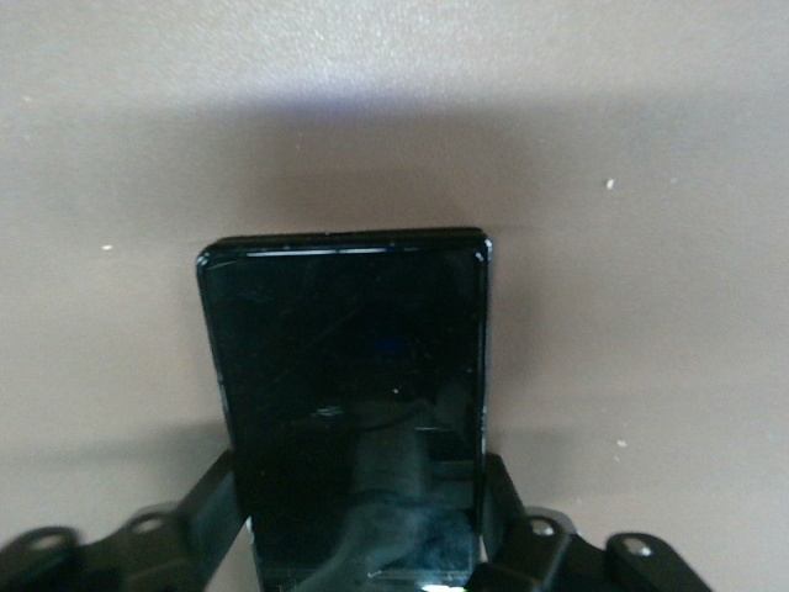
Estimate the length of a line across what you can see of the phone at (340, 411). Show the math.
Real span ≈ 6.7 cm
Endpoints: (226, 414), (484, 408)
Span in pixels = √((484 − 226)² + (414 − 408)²) = 258 px
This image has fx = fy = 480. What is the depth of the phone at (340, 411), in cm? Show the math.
Depth = focal length × real span ÷ span in pixels = 480 × 6.7 ÷ 258 = 12.5 cm
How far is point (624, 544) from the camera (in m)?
0.101
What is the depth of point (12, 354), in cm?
13.2
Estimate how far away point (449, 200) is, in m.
0.117
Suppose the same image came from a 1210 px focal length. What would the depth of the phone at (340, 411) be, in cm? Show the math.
Depth = focal length × real span ÷ span in pixels = 1210 × 6.7 ÷ 258 = 31.4 cm
